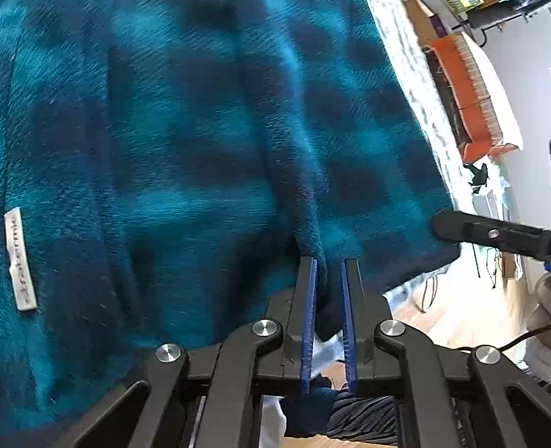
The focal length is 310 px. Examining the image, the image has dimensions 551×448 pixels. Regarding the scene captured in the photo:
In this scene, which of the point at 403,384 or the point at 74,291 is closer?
the point at 403,384

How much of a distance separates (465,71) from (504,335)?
1792mm

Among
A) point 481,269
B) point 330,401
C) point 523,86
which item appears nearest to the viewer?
point 330,401

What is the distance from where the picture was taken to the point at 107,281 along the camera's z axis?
0.325 feet

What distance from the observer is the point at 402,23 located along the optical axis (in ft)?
1.26

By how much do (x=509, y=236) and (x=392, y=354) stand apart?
0.12 m

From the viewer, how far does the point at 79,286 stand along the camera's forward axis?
0.09 meters

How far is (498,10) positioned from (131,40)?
3152 mm

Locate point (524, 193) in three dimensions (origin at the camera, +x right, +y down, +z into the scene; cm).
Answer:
(286.7, -29.1, 274.7)

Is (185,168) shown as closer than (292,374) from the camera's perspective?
No

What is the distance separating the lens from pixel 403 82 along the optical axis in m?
0.32

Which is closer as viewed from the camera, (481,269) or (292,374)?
(292,374)

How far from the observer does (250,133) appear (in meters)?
0.15

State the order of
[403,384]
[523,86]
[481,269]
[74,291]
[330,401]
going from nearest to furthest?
1. [403,384]
2. [74,291]
3. [330,401]
4. [481,269]
5. [523,86]

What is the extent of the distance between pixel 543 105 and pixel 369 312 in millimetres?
4086

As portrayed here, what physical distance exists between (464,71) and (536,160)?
7.345 ft

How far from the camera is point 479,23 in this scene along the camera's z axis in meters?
2.01

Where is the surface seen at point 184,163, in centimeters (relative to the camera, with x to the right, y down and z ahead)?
(-4.0, -2.5, 13.0)

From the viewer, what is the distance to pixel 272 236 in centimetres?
14.8

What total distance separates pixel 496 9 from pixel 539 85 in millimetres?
1327

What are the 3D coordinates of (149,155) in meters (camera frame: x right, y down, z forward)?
(-0.054, -0.027, 0.122)

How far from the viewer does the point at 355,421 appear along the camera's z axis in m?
0.33

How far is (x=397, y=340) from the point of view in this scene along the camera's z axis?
77mm
